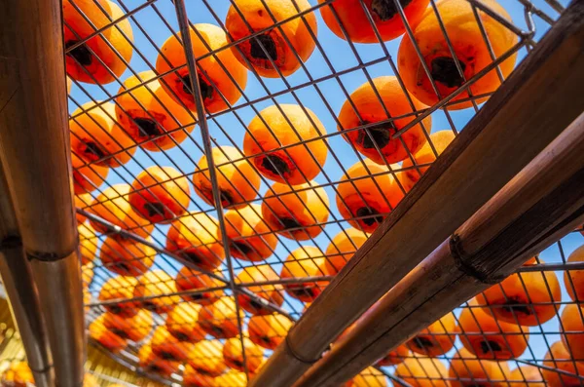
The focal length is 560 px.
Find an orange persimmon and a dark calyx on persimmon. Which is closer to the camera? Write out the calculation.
Orange persimmon: at (383, 113), depth: about 44.9 cm
Dark calyx on persimmon: at (447, 71), depth: about 40.5 cm
Depths: 40.5 < 44.9
Closer: dark calyx on persimmon
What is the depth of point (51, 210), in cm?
43.3
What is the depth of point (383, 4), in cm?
39.9
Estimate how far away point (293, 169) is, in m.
0.519
